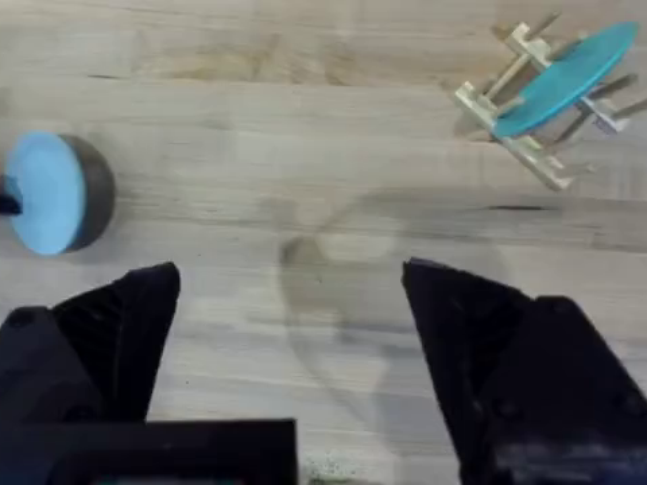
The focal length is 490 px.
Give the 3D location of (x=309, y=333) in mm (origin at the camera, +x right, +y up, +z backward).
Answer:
(-14, -85, -463)

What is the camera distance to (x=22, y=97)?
1.506 ft

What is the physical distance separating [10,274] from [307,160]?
313 mm

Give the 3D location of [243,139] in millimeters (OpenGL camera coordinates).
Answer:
(-76, 97, -458)

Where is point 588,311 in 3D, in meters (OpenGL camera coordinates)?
(0.235, -0.062, -0.459)

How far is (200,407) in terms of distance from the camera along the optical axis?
1.530 ft

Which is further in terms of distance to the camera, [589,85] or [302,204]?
[302,204]

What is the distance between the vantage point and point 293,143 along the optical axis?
0.458 m

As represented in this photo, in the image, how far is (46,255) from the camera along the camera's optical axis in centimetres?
46.1

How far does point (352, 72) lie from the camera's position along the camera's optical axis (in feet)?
1.493

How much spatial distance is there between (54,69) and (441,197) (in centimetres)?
38.8

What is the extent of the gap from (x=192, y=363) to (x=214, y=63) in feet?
0.935

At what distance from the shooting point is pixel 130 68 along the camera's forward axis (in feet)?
1.499

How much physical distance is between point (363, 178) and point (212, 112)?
155 mm

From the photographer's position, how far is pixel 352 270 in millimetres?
460

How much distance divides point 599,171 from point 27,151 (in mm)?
521

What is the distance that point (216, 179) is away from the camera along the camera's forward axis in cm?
45.9

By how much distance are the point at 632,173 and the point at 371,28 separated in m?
0.265

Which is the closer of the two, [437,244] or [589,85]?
[589,85]

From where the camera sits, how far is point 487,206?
45.7 cm
